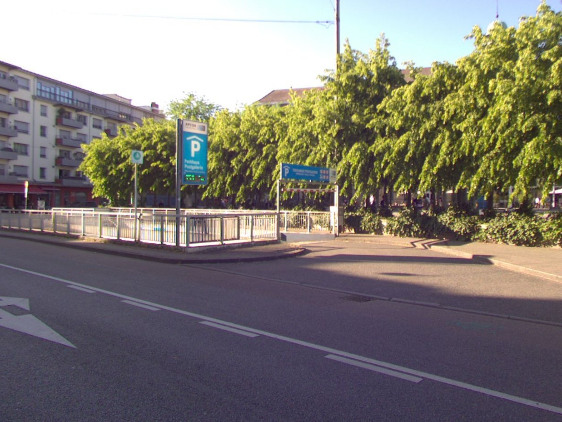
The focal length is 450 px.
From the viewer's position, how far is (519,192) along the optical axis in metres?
13.6

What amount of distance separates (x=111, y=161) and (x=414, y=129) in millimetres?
26572

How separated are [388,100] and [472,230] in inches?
238

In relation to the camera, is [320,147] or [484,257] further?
[320,147]

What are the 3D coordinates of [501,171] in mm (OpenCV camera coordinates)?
(7233, -1270, 14620)

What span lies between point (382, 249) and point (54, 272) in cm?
965

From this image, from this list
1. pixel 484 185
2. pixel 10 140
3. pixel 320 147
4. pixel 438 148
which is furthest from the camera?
pixel 10 140

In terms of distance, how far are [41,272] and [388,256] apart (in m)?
8.93

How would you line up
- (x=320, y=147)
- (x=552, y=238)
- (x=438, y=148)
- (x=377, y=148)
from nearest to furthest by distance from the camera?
(x=552, y=238) → (x=438, y=148) → (x=377, y=148) → (x=320, y=147)

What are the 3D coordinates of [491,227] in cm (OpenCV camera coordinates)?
(708, 53, 1503)

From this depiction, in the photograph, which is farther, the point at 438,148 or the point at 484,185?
the point at 438,148

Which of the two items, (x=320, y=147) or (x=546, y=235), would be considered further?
(x=320, y=147)

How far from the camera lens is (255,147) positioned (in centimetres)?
2688

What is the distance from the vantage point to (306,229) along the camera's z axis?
2437 centimetres

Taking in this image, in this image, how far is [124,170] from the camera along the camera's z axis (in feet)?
112

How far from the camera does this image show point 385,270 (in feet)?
35.0

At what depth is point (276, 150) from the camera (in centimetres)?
2659

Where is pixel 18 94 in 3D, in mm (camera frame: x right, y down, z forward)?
(-33793, -14638, 58883)

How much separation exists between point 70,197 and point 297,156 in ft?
181

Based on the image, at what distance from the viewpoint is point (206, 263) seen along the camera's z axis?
12.0 m

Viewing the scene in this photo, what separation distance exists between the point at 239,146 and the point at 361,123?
11492 mm

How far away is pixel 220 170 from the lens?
29253mm

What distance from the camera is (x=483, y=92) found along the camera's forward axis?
1477cm
